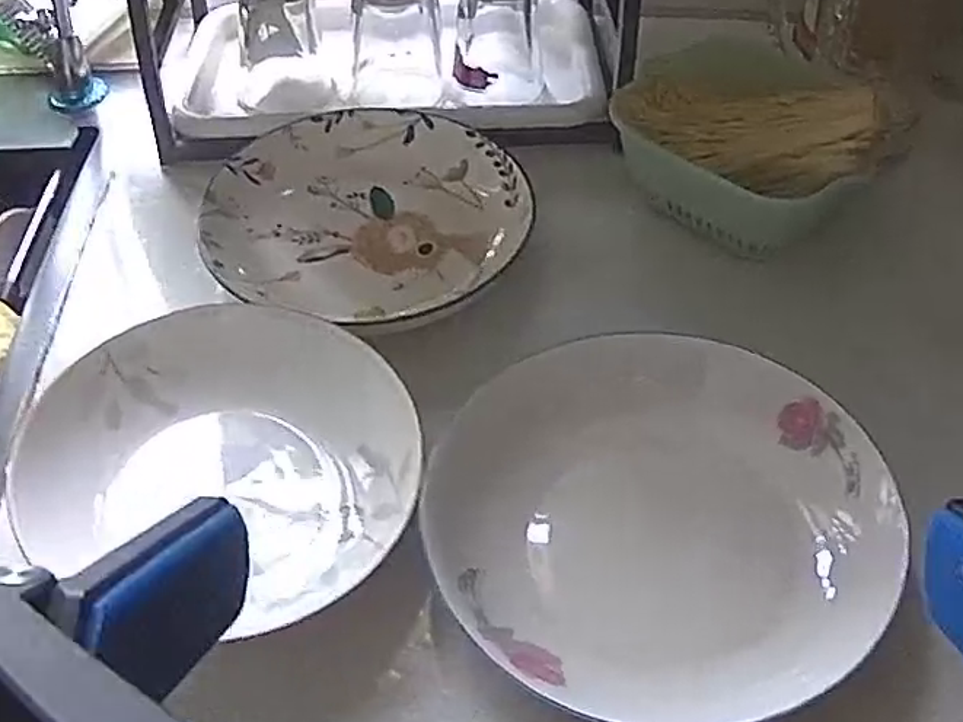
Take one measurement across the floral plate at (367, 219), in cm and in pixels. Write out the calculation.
True span ≈ 18.6 cm
Opposite edges: (197, 219), (533, 219)
Span in pixels = 533 - 197 = 336 px
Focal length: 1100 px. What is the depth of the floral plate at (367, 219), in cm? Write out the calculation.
Distance = focal length × true span / span in pixels = 1100 × 18.6 / 336 = 60.9 cm
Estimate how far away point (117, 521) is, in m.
0.452
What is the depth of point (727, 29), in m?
0.812
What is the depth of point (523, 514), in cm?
46.6
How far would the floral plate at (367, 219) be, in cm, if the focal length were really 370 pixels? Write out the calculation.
Distance = focal length × true span / span in pixels = 370 × 18.6 / 336 = 20.5 cm
